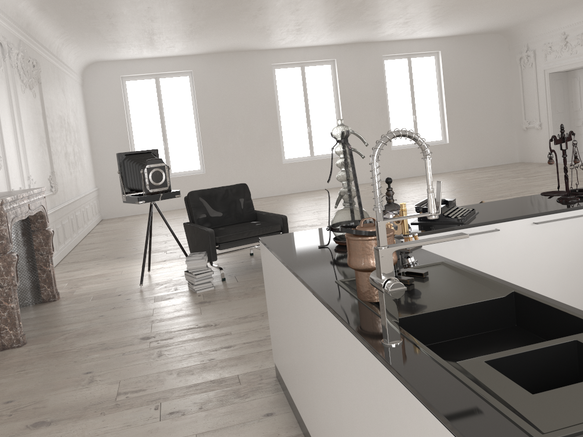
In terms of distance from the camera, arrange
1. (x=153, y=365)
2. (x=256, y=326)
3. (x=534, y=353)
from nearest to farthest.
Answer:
(x=534, y=353)
(x=153, y=365)
(x=256, y=326)

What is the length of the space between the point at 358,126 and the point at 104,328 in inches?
414

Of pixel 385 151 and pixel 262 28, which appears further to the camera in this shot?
pixel 385 151

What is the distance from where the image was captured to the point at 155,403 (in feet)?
10.3

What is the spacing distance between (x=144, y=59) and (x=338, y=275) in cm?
1171

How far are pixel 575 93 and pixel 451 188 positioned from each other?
5337mm

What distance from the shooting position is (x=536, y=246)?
2960mm

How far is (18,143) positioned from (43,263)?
1769 mm

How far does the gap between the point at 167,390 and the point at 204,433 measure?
0.61 meters

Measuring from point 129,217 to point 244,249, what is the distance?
702 cm

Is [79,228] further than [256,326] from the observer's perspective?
Yes

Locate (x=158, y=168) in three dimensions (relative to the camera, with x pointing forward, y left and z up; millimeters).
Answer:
(5757, 1501, 570)

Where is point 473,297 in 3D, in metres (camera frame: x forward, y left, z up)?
(1.72, -0.60, -0.26)

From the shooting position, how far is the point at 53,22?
8.14 metres

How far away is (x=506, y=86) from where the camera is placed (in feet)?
48.5

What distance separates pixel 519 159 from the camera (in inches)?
595

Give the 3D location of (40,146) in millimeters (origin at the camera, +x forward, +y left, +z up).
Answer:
(7530, 3710, 1064)

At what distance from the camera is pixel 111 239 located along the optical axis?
9.43 metres

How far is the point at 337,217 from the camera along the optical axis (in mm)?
2641

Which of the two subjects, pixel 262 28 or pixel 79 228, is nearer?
pixel 79 228

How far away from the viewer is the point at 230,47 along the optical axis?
40.0 feet

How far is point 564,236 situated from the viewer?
2997 millimetres

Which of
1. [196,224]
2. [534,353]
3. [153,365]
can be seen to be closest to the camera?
[534,353]
